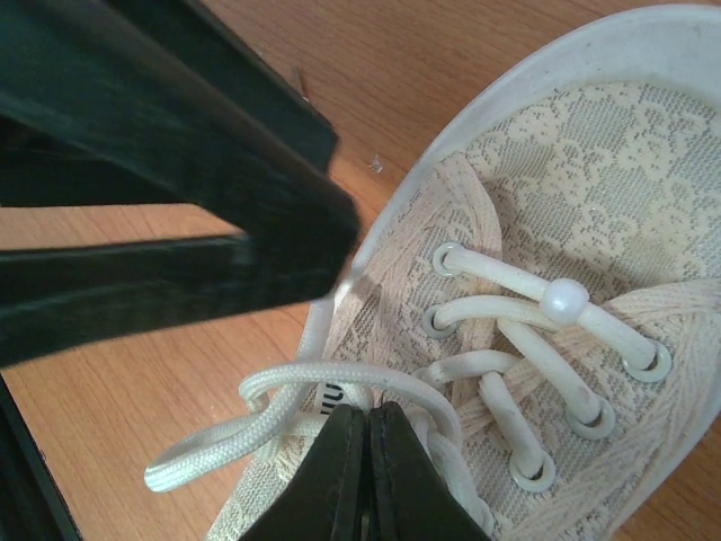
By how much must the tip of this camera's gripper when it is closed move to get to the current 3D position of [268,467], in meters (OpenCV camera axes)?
(-0.023, 0.014, 0.011)

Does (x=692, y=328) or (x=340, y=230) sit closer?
(x=340, y=230)

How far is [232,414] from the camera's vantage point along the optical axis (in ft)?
0.577

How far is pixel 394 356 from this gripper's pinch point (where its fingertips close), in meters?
0.019

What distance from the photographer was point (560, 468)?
0.284 ft

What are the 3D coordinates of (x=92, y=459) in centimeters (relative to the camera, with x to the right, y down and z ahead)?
(-12.1, 8.6, 19.7)

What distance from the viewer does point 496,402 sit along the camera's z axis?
0.095 metres

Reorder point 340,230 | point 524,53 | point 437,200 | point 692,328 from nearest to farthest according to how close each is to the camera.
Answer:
point 340,230 → point 692,328 → point 437,200 → point 524,53

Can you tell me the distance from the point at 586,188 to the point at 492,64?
0.082m

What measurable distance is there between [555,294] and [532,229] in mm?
33

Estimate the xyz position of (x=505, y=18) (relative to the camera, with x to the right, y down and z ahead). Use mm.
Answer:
(56, -97, 169)

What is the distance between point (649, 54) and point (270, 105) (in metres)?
0.085

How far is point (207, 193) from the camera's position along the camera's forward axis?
0.052 m

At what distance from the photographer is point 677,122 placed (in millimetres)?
96

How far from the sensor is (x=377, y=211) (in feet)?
0.563

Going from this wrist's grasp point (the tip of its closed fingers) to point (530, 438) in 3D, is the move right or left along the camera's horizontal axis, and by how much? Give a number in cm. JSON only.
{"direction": "right", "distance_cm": 3.3}

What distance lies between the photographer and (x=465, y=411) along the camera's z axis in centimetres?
9.7

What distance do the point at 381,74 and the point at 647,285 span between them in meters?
0.133

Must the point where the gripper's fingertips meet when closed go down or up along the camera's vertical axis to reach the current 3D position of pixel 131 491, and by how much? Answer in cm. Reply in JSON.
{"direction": "down", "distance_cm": 6.1}

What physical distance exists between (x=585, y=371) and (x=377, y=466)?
50mm

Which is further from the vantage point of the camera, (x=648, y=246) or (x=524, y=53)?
(x=524, y=53)

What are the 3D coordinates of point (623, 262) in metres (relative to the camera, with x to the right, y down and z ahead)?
(0.064, -0.002, 0.106)

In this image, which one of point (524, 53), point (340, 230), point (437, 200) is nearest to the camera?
point (340, 230)

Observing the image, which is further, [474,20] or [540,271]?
[474,20]

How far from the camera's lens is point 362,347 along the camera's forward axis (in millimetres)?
110

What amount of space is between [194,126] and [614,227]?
0.330 feet

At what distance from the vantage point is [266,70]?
77 mm
